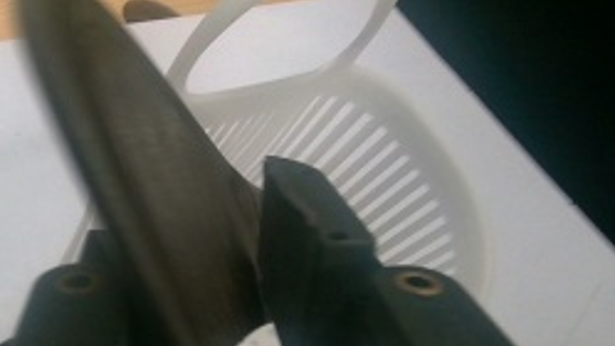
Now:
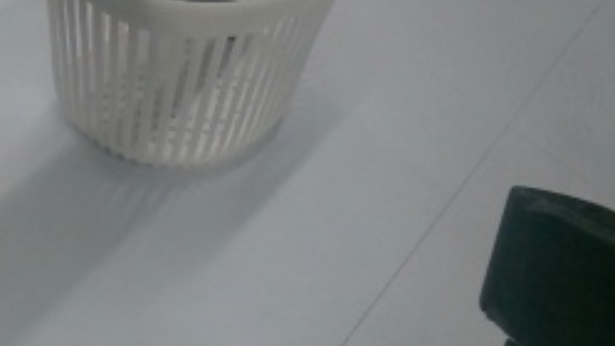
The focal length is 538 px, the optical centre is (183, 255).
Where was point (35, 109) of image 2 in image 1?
[10, 307]
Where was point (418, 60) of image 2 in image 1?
hidden
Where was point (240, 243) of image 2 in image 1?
out of view
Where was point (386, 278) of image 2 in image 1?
out of view
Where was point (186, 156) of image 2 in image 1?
out of view
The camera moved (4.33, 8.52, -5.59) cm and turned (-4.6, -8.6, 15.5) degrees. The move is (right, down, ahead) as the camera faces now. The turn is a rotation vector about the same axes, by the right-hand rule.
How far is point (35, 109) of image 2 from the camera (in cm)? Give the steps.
Same point in image 1: (10, 307)
Lens distortion: small
Corrected for the turn = (10, 307) rotated by (4.6, 8.6, -15.5) degrees = (109, 295)
Parallax in y = 295 - 109 = 186 px
Pixels from centre = 295 - 255 = 40 px
Depth = (focal length * move down - pixels from centre * move ahead) / parallax = (538 * 8.52 - 40 * (-5.59)) / 186 = (4583.76 - (-223.6)) / 186 = 4807.36 / 186 = 25.8 cm
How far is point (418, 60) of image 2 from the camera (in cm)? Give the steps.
Same point in image 1: hidden, so can't triangulate
Depth by eye ~ 32.6 cm
